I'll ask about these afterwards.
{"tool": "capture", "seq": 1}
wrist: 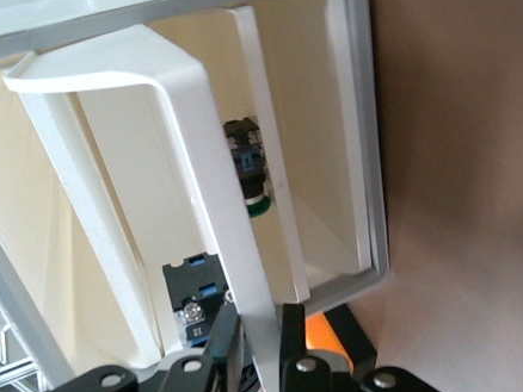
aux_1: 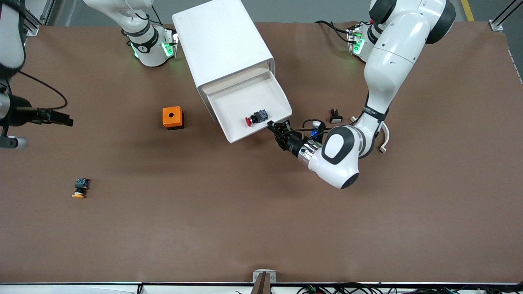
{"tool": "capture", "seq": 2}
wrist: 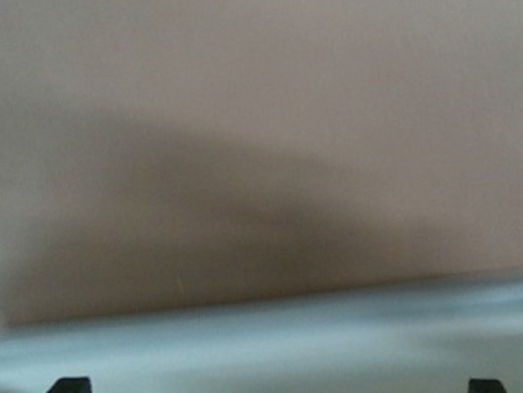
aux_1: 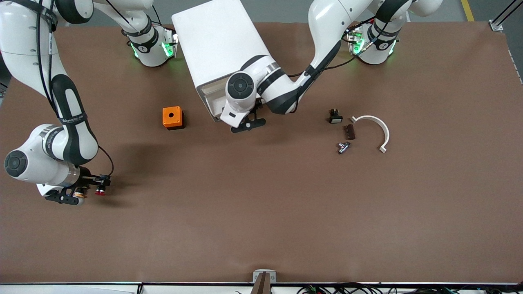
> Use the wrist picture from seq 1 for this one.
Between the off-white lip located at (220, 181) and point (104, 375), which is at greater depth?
The off-white lip located at (220, 181) is more distant.
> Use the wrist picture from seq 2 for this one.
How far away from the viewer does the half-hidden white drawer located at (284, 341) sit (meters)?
Looks like 0.268 m.
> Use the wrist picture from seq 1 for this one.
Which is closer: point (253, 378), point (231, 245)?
I'd say point (231, 245).
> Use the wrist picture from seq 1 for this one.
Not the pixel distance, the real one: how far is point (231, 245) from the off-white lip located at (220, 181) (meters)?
Straight line: 0.021 m.
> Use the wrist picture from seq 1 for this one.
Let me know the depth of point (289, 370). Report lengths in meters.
That's 0.119 m.
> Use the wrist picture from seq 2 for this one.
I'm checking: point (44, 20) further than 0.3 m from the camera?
Nope.
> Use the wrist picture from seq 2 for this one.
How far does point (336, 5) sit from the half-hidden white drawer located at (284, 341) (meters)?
My estimate is 0.137 m.
